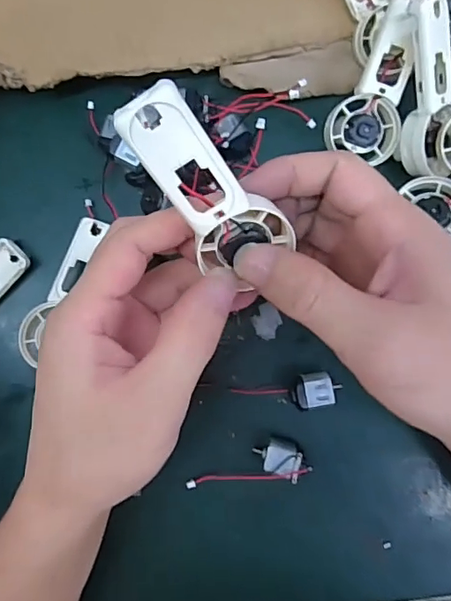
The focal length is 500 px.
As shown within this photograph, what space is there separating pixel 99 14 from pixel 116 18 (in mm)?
11

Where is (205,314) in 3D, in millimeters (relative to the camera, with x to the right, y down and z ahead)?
(-8, 4, 194)

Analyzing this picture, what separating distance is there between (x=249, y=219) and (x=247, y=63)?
0.495 feet

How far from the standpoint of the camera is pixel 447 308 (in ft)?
0.581

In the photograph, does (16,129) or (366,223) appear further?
(16,129)

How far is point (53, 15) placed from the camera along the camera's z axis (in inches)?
11.33

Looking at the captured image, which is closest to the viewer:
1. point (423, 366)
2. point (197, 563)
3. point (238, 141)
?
point (423, 366)

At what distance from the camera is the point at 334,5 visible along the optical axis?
291mm

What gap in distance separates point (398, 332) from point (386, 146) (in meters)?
0.153

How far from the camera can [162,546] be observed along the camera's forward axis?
31.7 centimetres

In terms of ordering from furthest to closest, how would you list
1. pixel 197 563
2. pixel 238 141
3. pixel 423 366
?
pixel 197 563
pixel 238 141
pixel 423 366

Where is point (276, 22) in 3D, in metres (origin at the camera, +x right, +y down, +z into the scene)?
(0.032, -0.171, 0.292)

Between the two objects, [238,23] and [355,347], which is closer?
[355,347]

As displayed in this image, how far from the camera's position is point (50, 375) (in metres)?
0.196

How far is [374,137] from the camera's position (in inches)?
11.20

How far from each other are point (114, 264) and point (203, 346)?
4.7 cm

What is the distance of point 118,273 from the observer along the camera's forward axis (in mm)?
196

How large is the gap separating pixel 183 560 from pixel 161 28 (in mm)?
321

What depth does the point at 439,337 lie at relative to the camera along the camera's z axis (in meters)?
0.177

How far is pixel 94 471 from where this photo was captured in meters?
0.194

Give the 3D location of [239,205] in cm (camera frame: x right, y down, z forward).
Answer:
(0.5, -3.6, 18.5)

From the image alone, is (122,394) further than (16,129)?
No

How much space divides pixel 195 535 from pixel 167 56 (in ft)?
0.954
